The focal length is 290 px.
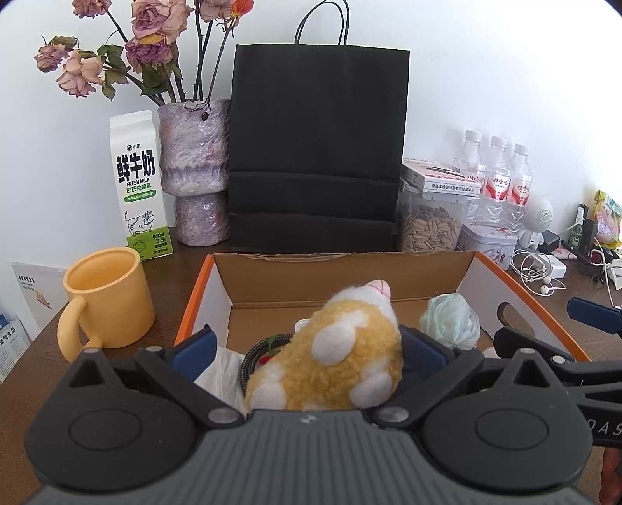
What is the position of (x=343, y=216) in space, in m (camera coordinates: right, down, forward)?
(0.053, -0.067, 0.439)

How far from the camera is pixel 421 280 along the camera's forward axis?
1.133 ft

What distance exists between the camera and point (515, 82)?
39.9 cm

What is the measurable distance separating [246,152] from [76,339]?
334mm

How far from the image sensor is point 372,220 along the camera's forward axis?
17.23 inches

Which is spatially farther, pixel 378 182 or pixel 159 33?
pixel 378 182

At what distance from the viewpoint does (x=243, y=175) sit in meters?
0.42

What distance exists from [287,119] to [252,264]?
0.726 ft

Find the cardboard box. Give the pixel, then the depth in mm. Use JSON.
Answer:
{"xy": [482, 268], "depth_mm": 321}

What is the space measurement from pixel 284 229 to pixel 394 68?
29.6cm

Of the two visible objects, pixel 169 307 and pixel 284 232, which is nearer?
pixel 169 307

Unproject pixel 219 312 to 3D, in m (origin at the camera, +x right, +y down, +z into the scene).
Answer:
(-0.090, 0.053, 0.277)

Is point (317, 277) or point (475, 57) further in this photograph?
point (475, 57)

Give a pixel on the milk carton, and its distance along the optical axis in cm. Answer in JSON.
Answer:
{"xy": [140, 187], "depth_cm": 37.1}

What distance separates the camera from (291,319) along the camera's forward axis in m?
0.32

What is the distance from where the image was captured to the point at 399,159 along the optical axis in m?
0.39

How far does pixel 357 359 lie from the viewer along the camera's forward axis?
0.12 m

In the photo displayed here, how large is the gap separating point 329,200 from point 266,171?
10.4cm

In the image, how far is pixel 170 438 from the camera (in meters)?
0.05

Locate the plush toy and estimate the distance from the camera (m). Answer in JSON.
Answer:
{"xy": [331, 369], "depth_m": 0.116}
